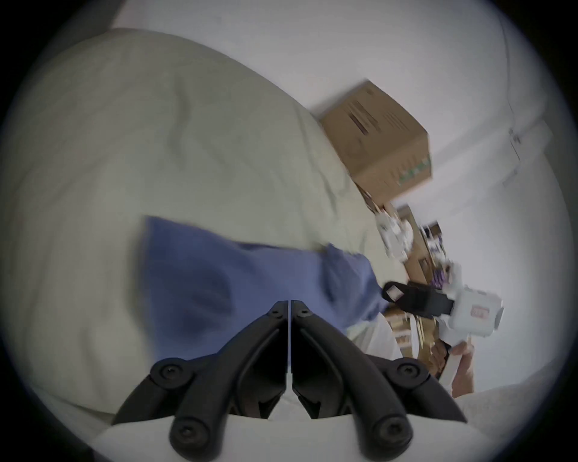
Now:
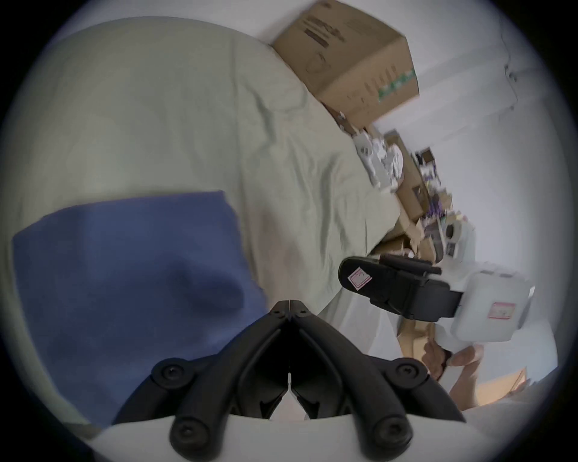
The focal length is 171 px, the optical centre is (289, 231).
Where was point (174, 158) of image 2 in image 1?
[297, 220]
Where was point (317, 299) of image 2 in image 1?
[356, 324]
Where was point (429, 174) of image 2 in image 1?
[435, 247]
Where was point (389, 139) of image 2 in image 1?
[402, 216]
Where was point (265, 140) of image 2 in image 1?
[333, 217]
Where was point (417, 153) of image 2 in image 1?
[426, 227]
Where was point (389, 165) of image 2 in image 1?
[401, 239]
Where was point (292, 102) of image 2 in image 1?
[341, 185]
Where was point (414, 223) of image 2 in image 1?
hidden
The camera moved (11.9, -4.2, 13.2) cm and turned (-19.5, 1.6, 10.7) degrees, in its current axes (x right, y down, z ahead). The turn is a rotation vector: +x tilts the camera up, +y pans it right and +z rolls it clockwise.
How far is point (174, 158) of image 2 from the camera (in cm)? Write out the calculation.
In image 1: (297, 220)
Lens distortion: too large to triangulate
Estimated depth ≈ 14.9 cm
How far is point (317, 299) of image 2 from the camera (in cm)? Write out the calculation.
In image 1: (356, 324)
Lens distortion: too large to triangulate
Estimated depth ≈ 22.7 cm
